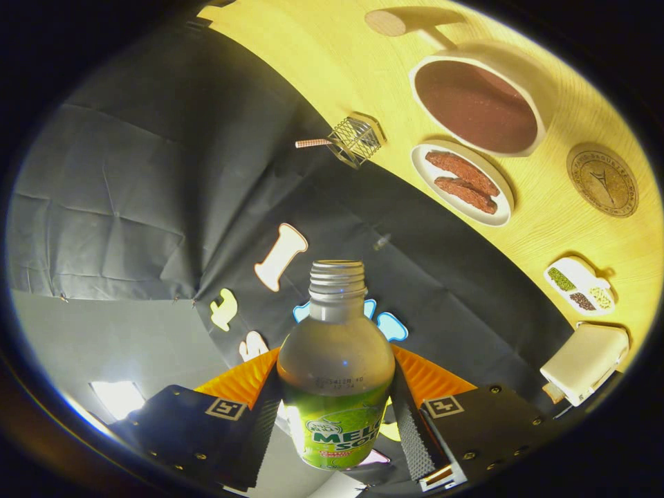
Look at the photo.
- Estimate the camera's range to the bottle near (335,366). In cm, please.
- 9 cm, roughly.
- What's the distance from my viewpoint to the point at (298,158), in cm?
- It's roughly 83 cm from the lens.
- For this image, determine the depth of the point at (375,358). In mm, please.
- The point at (375,358) sits about 95 mm away.
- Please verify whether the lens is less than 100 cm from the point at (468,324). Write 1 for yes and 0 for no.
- 1
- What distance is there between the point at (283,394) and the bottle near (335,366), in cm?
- The distance is about 5 cm.
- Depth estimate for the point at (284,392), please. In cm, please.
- Depth: 10 cm.
